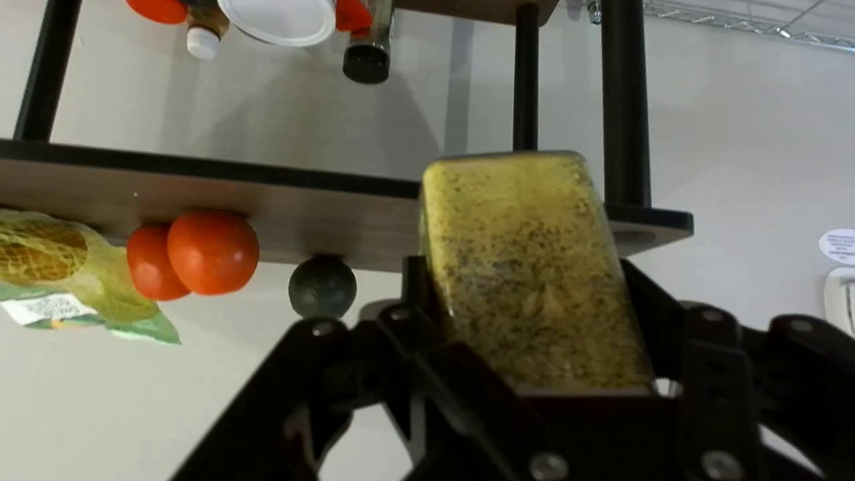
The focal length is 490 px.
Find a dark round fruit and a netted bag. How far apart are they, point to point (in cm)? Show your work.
Dark round fruit: pixel (322, 287), depth ≈ 46.6 cm
Netted bag: pixel (73, 267), depth ≈ 38.9 cm
Offset across the image ≈ 18.3 cm
Depth offset = 46.6 - 38.9 = 7.7 cm
Distance = sqrt(offset across the image^2 + depth offset^2) = sqrt(18.3^2 + 7.7^2) = 19.9 cm
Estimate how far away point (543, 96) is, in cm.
77.4
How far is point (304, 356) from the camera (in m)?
0.104
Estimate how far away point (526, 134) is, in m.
0.596
